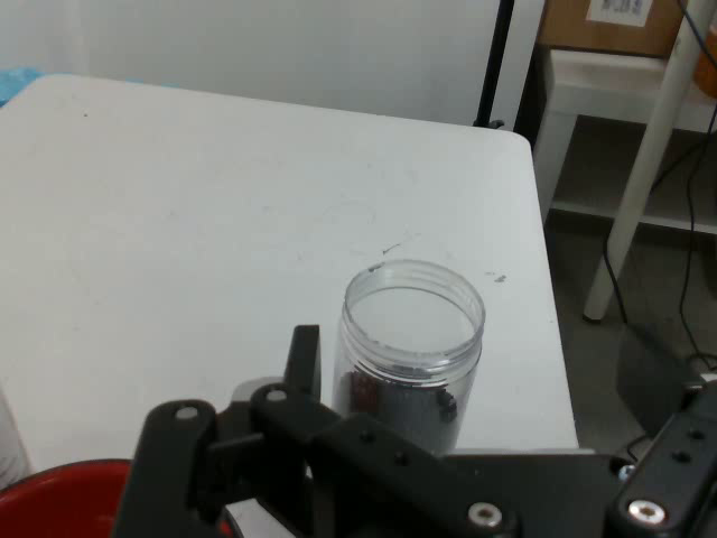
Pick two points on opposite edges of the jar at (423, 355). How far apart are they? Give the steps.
Actual size ≈ 6.0 cm
Edges: (338, 332), (474, 369)
Apparent size = sqrt((474 - 338)^2 + (369 - 332)^2) = 141 px
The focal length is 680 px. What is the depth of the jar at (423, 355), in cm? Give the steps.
Distance from the camera = focal length * actual size / apparent size = 680 * 6.0 / 141 = 28.9 cm
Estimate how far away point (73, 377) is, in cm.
47.2
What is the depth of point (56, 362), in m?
0.482
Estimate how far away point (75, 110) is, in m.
0.771
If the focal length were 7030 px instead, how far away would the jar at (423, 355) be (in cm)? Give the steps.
Distance from the camera = focal length * actual size / apparent size = 7030 * 6.0 / 141 = 299.1 cm
